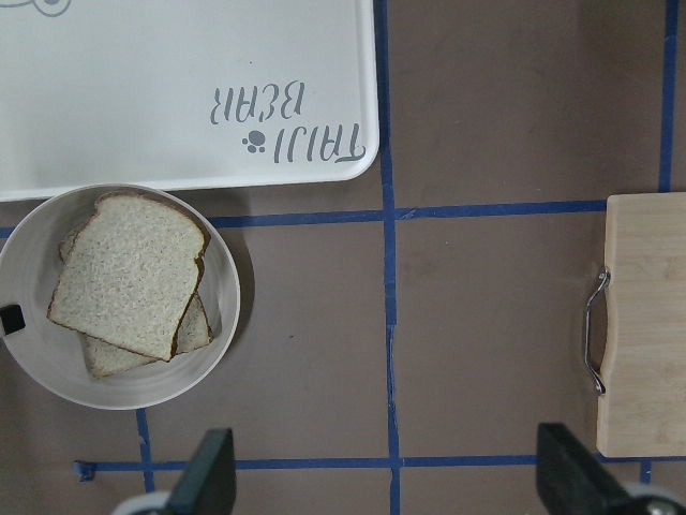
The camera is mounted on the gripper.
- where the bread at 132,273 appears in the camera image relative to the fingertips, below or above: above
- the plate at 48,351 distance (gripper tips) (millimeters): 403
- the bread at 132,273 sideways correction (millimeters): 194 left
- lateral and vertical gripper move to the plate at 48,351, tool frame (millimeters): 283 left; 56 down
